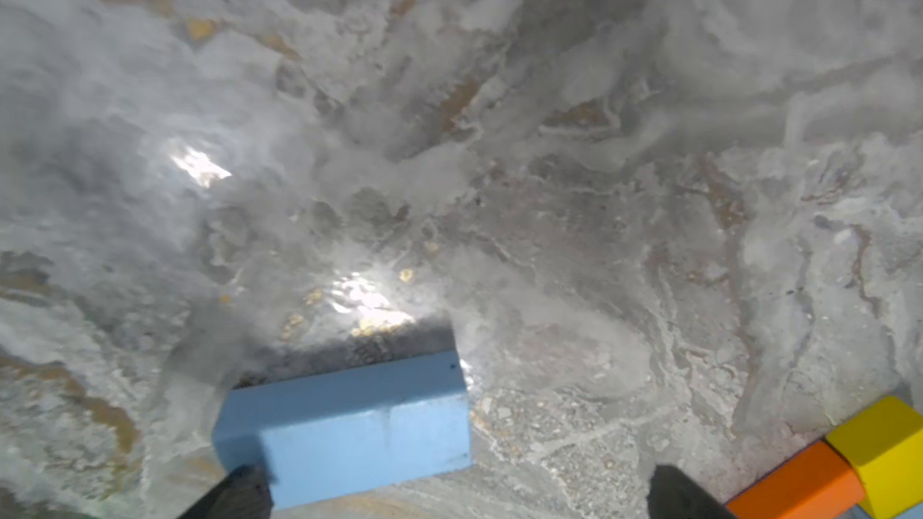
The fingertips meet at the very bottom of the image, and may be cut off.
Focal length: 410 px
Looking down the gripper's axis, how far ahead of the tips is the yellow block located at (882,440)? 5.0 cm
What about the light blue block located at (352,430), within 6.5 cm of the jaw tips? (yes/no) Yes
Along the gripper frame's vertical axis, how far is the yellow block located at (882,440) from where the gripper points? Down: 4.2 cm
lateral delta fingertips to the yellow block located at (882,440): Right: 16.7 cm
